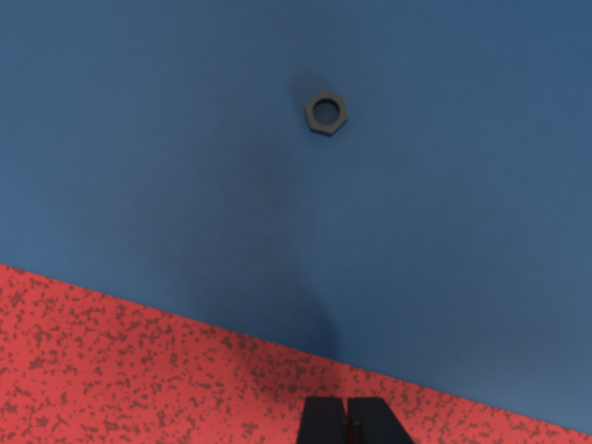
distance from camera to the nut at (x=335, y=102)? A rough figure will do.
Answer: The camera is 12 cm from the nut at (x=335, y=102).
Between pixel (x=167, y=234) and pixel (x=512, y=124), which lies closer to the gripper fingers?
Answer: Pixel (x=167, y=234) — that one's closer.
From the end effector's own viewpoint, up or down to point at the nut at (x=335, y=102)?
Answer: I'd say up.
